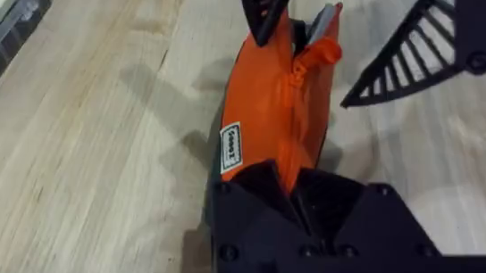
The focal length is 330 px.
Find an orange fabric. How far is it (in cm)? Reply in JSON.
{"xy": [277, 98], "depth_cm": 21.3}
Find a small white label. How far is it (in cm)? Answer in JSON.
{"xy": [231, 148], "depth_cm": 23.3}
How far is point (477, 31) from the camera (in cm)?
12.9
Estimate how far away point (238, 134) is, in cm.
23.1
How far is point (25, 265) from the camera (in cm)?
23.0
